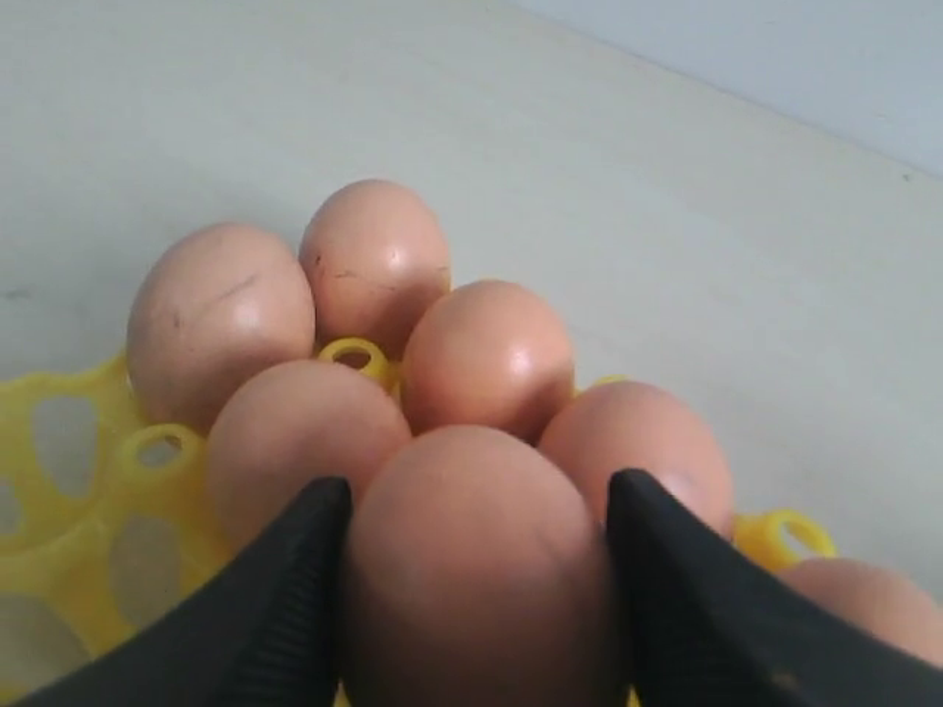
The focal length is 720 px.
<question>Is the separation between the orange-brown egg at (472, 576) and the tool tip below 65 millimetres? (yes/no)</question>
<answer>Yes.</answer>
